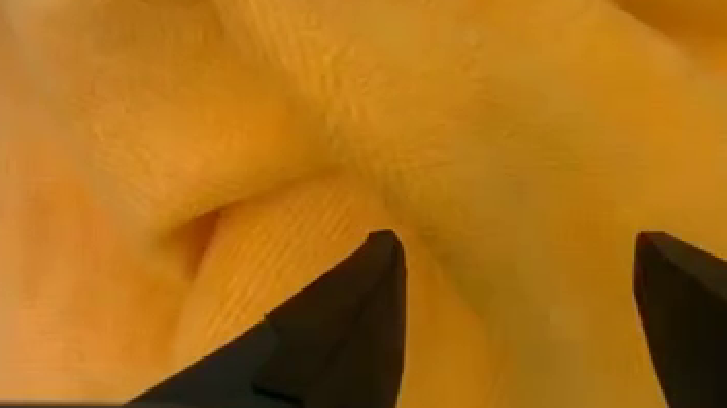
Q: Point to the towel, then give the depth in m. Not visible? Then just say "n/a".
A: (412, 50), 0.123m
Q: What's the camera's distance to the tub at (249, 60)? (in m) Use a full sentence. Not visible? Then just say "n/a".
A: n/a
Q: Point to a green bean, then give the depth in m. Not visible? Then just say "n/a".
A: n/a
